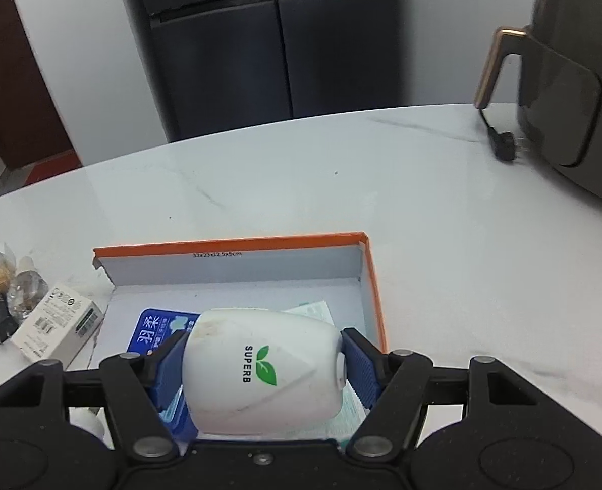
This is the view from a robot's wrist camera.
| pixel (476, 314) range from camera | 28 centimetres |
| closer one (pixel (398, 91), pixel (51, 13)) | Pixel (51, 13) |
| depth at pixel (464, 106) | 51 centimetres |
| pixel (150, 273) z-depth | 30 centimetres |
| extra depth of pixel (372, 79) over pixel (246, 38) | 18 centimetres |
